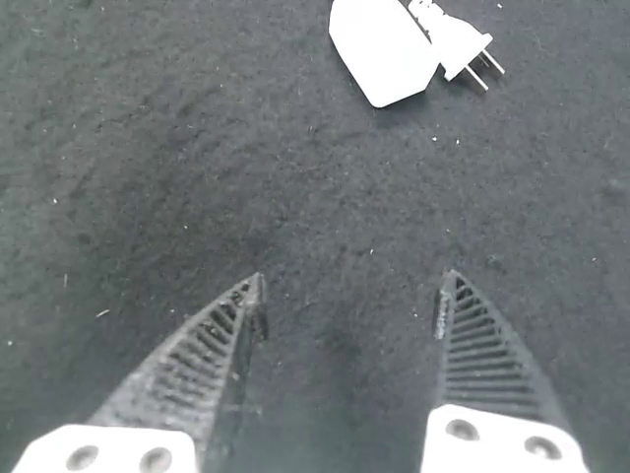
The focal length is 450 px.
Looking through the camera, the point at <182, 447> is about 0.073 meters away.
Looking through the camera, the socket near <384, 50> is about 0.181 meters away.
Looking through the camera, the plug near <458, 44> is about 0.183 meters away.
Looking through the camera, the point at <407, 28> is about 0.178 meters away.
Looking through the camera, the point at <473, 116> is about 0.194 meters away.
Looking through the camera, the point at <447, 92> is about 0.197 meters away.
